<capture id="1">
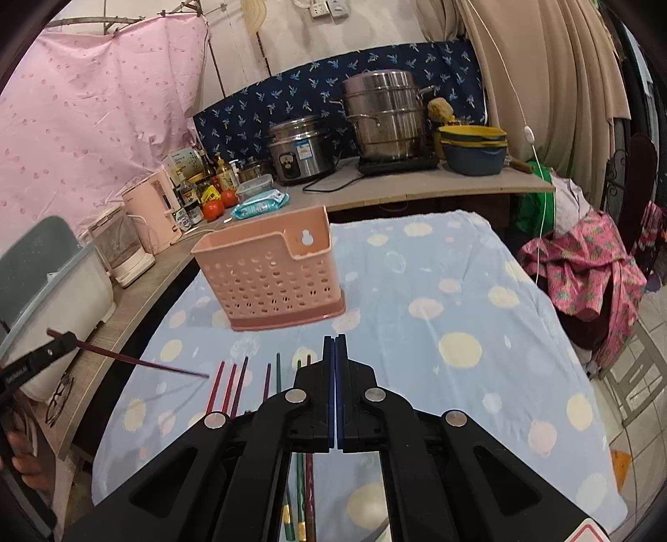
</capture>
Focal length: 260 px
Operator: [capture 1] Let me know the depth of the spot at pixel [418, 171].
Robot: 0.804m.
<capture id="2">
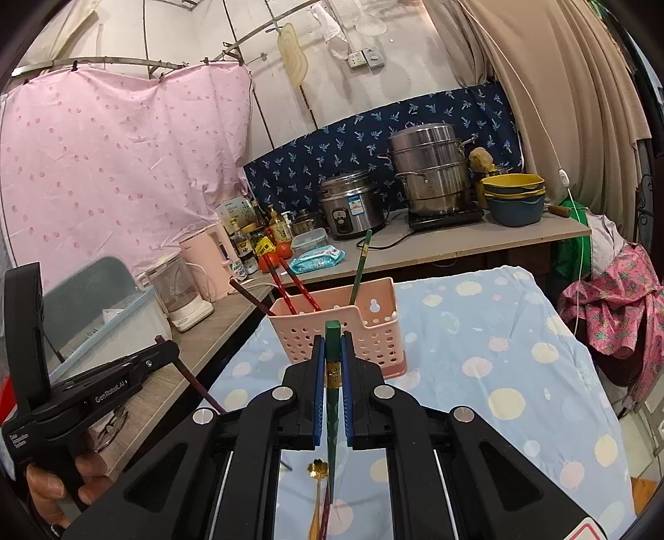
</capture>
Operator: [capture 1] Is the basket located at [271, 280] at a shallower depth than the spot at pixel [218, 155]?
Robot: Yes.
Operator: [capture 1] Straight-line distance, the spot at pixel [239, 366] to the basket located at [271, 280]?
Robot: 0.130m.
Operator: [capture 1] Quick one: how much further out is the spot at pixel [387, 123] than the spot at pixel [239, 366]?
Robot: 0.382m.
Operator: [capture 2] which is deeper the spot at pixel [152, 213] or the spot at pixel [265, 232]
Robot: The spot at pixel [265, 232].
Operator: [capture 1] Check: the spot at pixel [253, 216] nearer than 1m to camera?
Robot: Yes.
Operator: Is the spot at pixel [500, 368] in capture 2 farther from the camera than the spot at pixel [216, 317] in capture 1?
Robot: No.
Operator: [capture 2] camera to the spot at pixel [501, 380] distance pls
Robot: 0.292m.
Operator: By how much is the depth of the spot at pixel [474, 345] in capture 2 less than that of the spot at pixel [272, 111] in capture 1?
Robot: 0.656m.
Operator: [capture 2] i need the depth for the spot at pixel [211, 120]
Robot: 1.015m.
